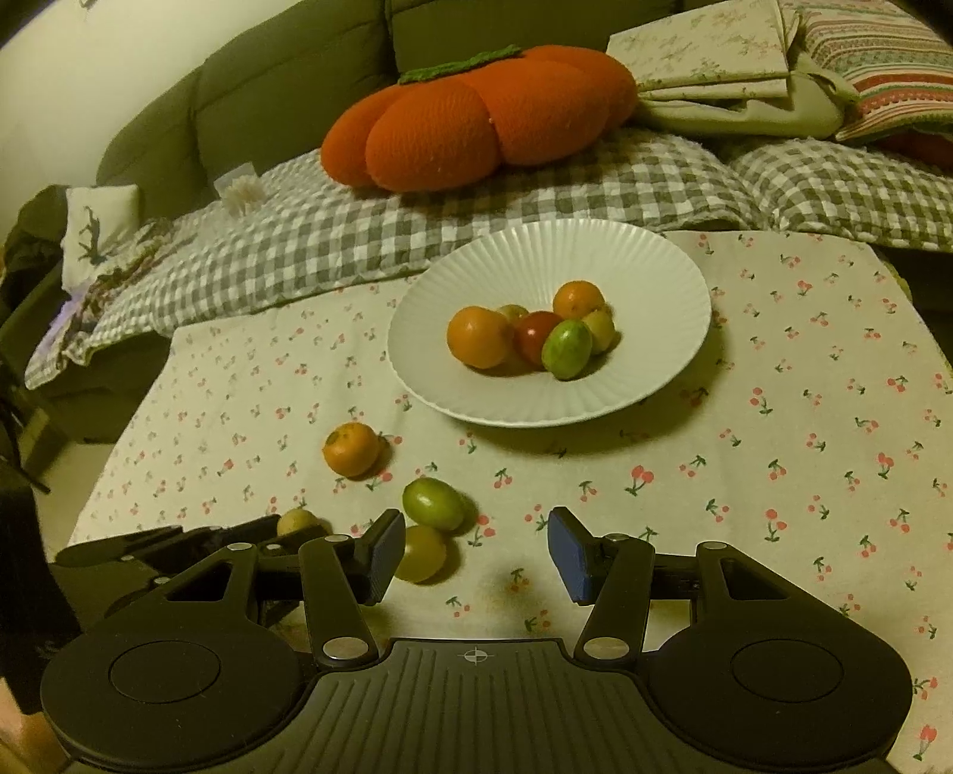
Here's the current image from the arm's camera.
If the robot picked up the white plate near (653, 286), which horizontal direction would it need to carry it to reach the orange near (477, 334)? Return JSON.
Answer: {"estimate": "left"}
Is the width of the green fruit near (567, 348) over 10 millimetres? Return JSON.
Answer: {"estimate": true}
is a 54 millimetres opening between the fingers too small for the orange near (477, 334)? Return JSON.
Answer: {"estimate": false}
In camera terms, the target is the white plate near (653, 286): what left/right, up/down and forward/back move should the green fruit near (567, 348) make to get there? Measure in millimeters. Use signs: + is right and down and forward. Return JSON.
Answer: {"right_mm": 70, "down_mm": -51, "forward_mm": 35}
